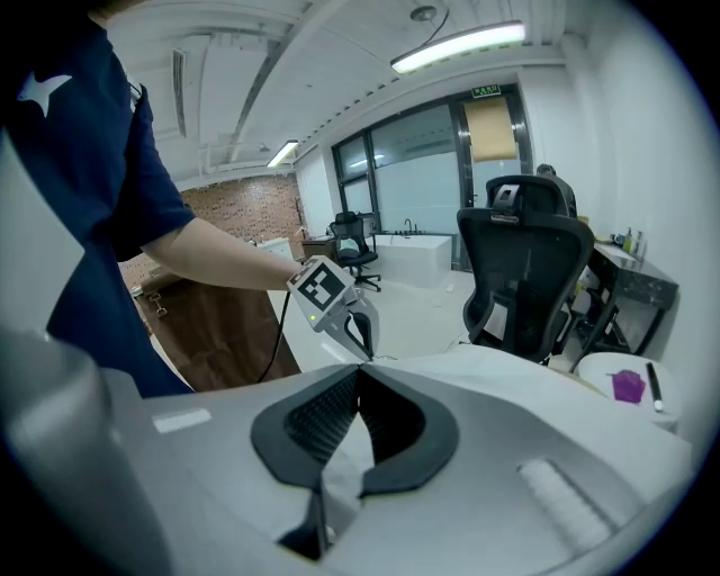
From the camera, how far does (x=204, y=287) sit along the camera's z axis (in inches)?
14.78

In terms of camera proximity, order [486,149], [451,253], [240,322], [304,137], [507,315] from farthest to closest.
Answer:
[304,137], [451,253], [486,149], [507,315], [240,322]

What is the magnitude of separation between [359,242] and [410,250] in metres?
0.732

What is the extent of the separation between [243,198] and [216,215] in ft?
2.336

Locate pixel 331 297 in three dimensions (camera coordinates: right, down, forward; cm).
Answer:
(-4.3, 2.3, 23.5)

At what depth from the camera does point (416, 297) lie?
2021 millimetres

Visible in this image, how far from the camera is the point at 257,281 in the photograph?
249 mm

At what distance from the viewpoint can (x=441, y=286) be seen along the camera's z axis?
2161mm

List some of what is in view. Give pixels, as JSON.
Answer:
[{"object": "cloth", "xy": [628, 387]}]

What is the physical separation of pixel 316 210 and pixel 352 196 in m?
1.006

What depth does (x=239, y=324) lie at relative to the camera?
1.535ft

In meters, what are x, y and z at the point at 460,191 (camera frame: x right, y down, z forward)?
(1.388, -1.254, 2.031)

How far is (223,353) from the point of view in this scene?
1.422ft

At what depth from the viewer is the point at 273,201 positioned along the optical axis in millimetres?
3678

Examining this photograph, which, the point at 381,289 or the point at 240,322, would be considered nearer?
the point at 240,322

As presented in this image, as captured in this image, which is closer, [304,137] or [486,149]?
[486,149]

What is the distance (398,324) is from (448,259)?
1.412 m

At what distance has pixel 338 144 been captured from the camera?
3.056 metres
